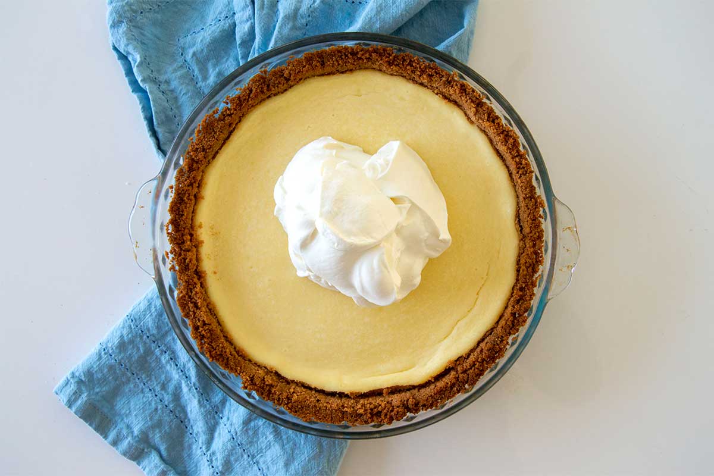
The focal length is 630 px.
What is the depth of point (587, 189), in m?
0.439
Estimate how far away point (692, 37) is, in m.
0.441
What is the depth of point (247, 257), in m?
0.391
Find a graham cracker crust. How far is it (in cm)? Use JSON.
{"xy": [300, 391], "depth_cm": 38.8}
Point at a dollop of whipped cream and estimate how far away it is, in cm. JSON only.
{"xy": [361, 218], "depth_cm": 33.9}
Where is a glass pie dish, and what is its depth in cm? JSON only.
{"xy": [168, 282], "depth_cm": 40.6}
